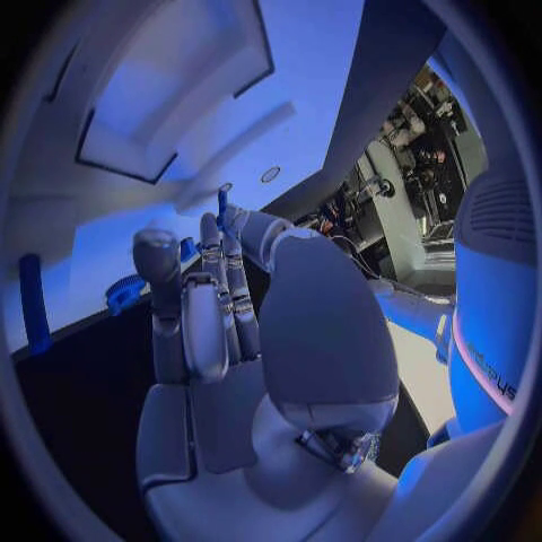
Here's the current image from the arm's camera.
The camera depth at point x=269, y=106 is 7.4 cm.
The segment joining point x=282, y=162 and point x=133, y=287 has a length of 22.6 cm.
Of point x=141, y=224 and point x=314, y=147, nearest the camera position is point x=141, y=224.
Point x=317, y=115 sits 10.1 cm from the camera.
Between point x=279, y=122 and point x=133, y=287, the lens is nearest to point x=279, y=122.
The camera's distance to point x=282, y=162 comes out to 14.5 cm.
